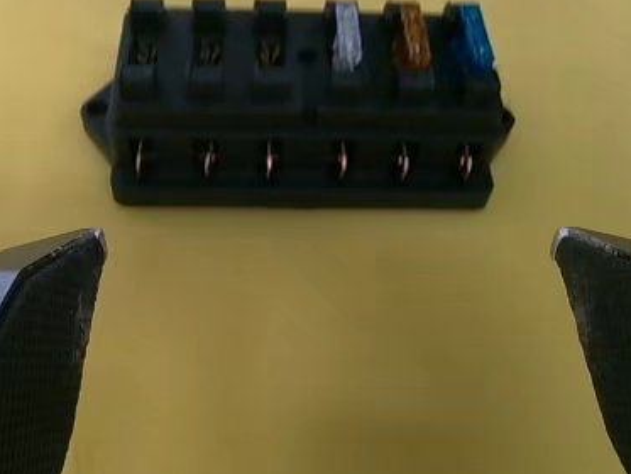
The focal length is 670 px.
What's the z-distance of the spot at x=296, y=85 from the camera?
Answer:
The z-distance from the camera to the spot at x=296, y=85 is 0.155 meters.
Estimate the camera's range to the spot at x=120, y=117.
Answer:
By my estimate, the spot at x=120, y=117 is 0.150 meters from the camera.
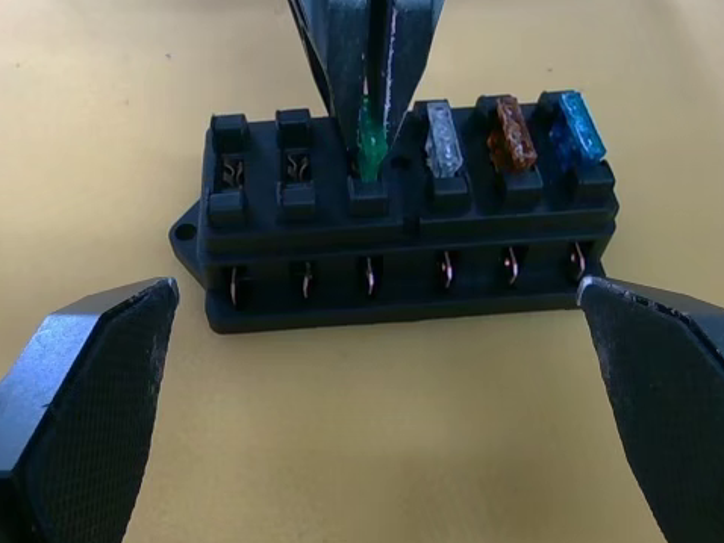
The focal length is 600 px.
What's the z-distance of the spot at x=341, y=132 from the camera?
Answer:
The z-distance from the camera to the spot at x=341, y=132 is 0.127 meters.
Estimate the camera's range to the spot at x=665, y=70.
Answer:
By my estimate, the spot at x=665, y=70 is 0.202 meters from the camera.
